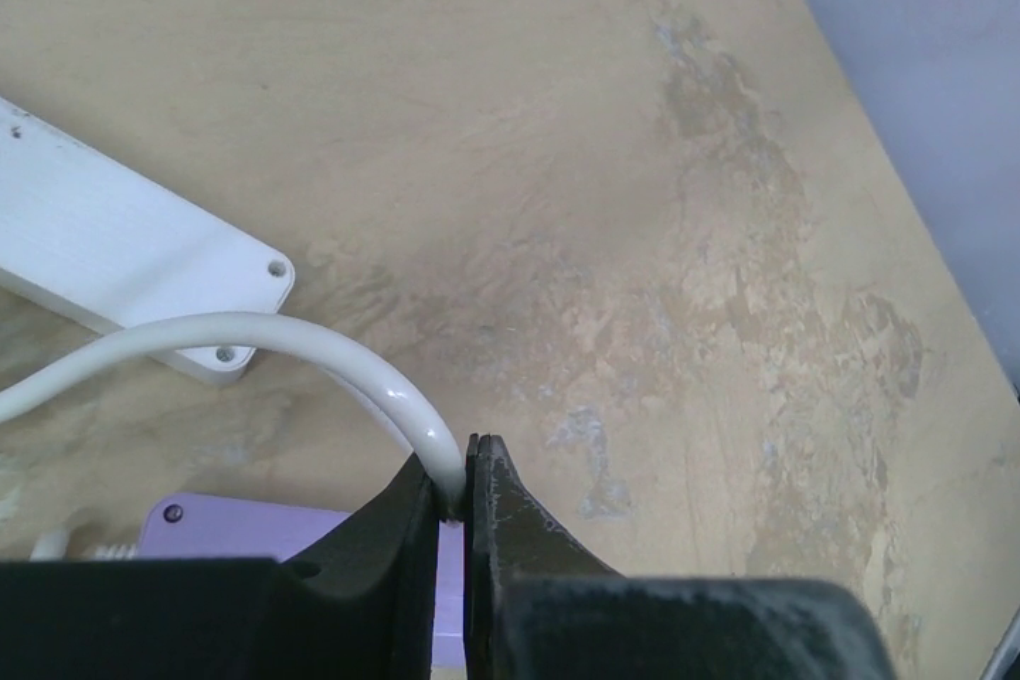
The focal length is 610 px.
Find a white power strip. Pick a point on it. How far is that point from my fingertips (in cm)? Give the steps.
Where the fingertips would meet: at (463, 445), depth ≈ 14.8 cm
White power strip: at (57, 228), depth ≈ 19.0 cm
Ahead = object depth − fingertip depth = 19.0 − 14.8 = 4.2 cm
Right of the fingertips ≈ -13.1 cm
Down from the fingertips ≈ -6.1 cm
Distance = √(ahead² + right² + down²) = √(4.2² + (-13.1)² + (-6.1)²) = 15.0 cm
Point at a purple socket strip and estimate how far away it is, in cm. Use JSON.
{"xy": [255, 529], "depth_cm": 20.4}
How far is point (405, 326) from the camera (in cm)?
27.0
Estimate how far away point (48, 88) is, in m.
0.229
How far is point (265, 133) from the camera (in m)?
0.260
